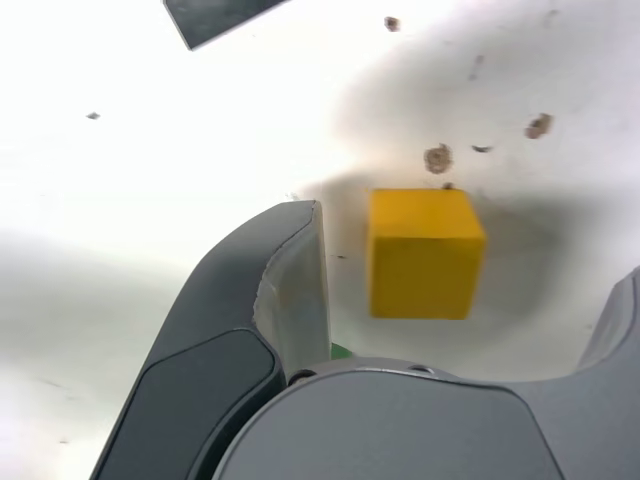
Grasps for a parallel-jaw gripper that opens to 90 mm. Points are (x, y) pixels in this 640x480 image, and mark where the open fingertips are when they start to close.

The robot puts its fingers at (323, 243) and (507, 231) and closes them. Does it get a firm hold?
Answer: Yes

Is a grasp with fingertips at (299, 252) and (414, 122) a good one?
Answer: No

